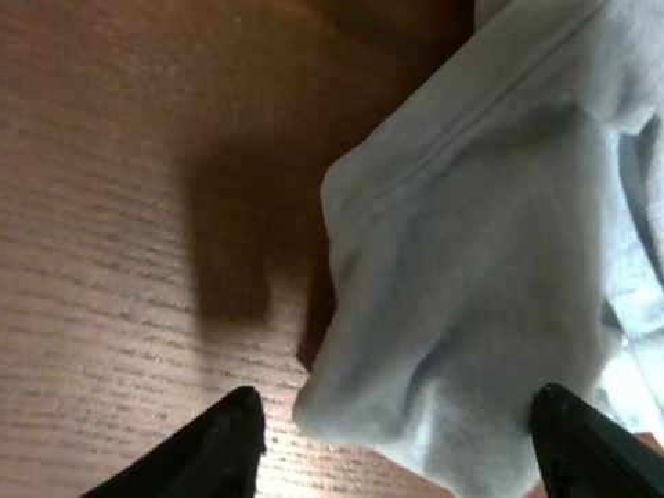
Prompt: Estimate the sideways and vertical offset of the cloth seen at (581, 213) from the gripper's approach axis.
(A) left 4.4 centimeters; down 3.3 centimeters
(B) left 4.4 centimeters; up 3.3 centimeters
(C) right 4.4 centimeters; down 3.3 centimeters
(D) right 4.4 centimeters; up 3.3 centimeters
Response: (D)

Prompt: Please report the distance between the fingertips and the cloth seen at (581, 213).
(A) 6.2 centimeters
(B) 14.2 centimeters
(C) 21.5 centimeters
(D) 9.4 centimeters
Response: (A)

